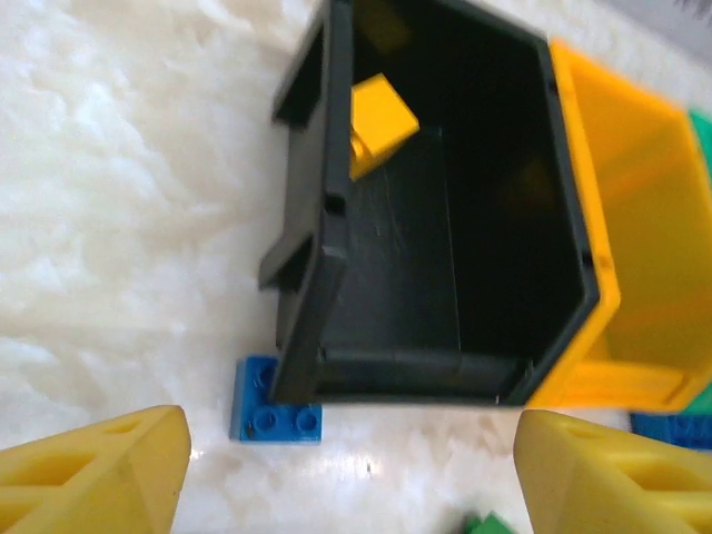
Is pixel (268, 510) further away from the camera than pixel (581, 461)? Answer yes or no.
yes
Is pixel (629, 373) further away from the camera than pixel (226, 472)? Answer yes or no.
yes
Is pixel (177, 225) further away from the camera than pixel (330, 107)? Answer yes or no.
yes
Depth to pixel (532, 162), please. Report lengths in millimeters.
202
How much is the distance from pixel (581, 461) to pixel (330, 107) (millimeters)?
119
